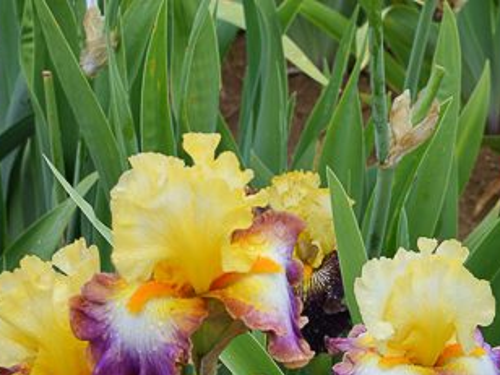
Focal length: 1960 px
Measured from the camera, the iris petal at (267, 284) is 96.7 cm away.
